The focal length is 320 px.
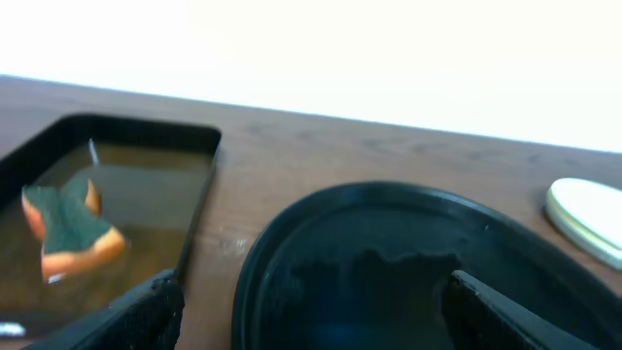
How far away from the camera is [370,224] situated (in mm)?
358

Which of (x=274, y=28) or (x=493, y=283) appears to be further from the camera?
(x=274, y=28)

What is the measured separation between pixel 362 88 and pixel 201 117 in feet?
0.95

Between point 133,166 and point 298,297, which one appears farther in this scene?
point 133,166

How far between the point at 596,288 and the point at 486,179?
213 millimetres

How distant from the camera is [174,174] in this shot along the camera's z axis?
0.37 m

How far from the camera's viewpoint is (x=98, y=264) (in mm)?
258

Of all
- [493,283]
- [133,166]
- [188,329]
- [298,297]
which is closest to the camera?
[188,329]

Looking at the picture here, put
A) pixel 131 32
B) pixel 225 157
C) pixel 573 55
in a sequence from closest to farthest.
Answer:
pixel 225 157 < pixel 131 32 < pixel 573 55

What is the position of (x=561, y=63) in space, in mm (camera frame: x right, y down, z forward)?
(462, -209, 582)

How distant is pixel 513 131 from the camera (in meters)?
0.66

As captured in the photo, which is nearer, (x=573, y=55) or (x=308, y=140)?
(x=308, y=140)

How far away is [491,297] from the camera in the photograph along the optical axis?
0.07 metres

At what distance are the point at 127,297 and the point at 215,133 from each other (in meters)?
0.35

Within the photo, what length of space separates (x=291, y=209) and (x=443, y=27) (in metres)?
0.43

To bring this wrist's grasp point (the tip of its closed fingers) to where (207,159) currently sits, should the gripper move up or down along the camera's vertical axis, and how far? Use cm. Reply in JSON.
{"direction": "up", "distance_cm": 5.4}

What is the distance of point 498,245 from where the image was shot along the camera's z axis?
0.36 metres

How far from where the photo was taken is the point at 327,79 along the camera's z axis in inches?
22.46

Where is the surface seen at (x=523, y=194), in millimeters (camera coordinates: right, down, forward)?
(318, 29, 474)

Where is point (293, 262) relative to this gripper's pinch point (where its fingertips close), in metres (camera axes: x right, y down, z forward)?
(-0.017, 0.047, 0.200)

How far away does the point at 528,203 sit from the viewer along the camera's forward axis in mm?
455

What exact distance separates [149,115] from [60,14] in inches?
8.23

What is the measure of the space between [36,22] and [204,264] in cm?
51.4

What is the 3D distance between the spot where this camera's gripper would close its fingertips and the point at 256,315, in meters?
0.17

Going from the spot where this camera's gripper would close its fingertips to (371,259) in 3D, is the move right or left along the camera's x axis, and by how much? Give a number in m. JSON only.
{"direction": "right", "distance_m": 0.059}

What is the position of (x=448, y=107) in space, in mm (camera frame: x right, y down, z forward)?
(265, -134, 619)

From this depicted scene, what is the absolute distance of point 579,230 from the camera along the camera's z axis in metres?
0.38
